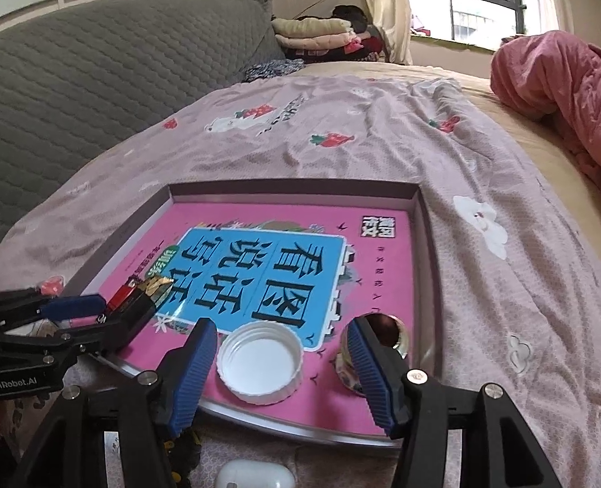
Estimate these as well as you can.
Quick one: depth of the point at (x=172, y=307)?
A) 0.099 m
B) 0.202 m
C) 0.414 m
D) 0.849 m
B) 0.202 m
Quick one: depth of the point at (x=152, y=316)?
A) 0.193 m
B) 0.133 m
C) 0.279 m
A) 0.193 m
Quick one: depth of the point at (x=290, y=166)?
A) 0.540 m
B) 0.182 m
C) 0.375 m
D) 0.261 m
C) 0.375 m
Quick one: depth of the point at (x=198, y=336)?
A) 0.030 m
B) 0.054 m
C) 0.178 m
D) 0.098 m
D) 0.098 m
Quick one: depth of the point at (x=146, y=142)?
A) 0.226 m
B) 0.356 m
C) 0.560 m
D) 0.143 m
C) 0.560 m
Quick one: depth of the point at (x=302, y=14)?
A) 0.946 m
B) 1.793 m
B) 1.793 m
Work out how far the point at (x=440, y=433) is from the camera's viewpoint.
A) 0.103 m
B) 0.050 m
B) 0.050 m
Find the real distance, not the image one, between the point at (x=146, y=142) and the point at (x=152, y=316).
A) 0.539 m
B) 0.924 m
A) 0.539 m
